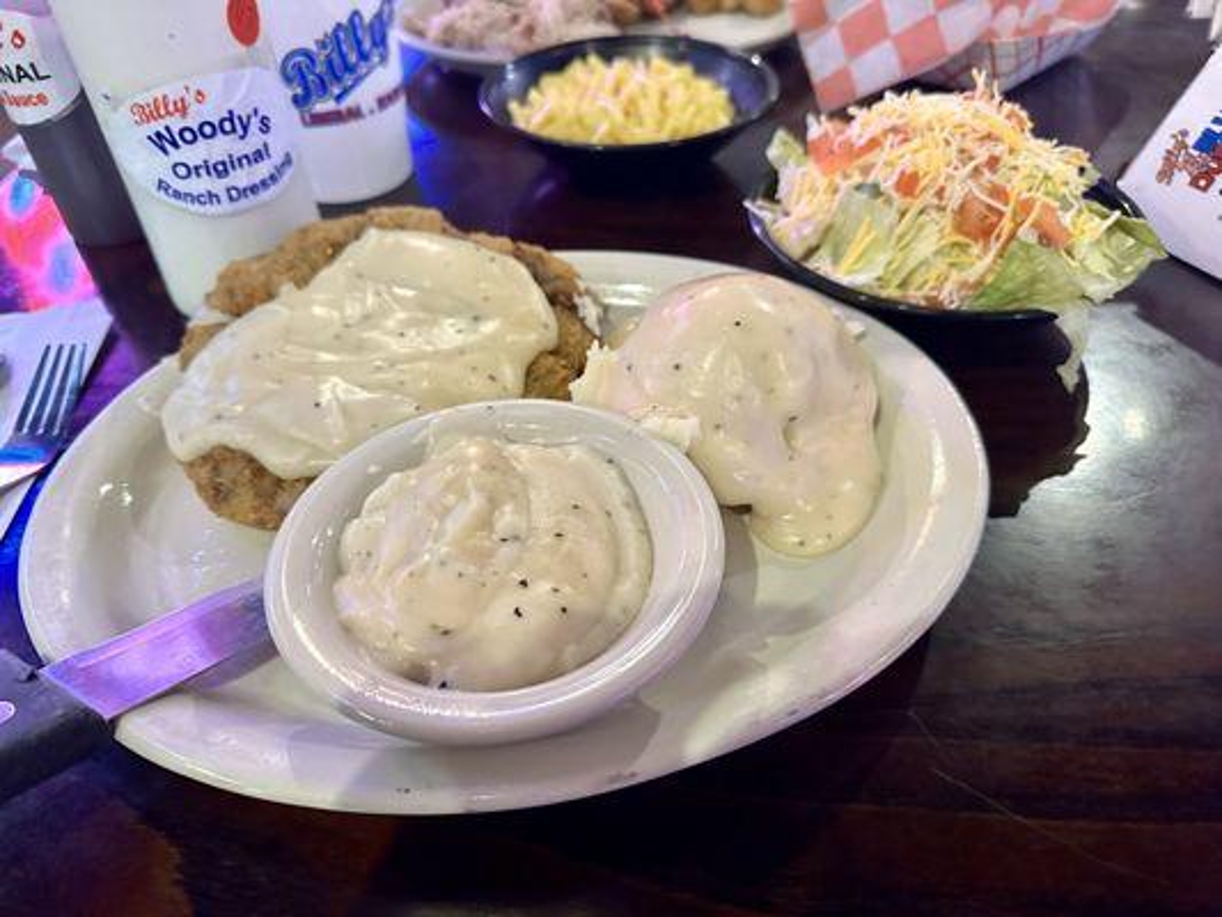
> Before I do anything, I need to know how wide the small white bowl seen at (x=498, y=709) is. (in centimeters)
around 12.5 centimeters
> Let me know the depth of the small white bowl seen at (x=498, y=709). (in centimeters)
around 35.1 centimeters
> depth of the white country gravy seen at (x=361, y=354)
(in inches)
around 18.0 inches
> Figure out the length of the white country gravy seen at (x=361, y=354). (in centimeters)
around 13.0 centimeters
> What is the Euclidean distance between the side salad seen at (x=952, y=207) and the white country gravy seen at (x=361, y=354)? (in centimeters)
around 24.3 centimeters
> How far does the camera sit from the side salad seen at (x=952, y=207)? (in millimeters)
around 547 millimeters
